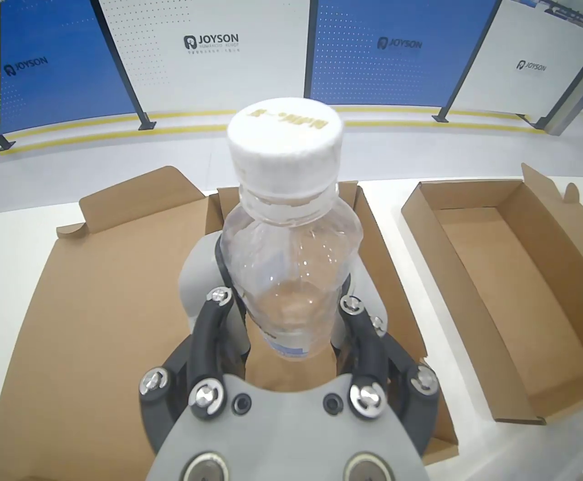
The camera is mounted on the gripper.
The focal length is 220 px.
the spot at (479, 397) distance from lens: 9 inches
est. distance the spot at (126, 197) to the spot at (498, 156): 108 inches
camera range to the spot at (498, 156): 72 inches
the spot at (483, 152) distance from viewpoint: 73 inches
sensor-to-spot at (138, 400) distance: 7 inches
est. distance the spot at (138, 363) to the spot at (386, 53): 99 inches
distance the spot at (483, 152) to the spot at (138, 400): 108 inches
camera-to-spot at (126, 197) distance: 11 inches
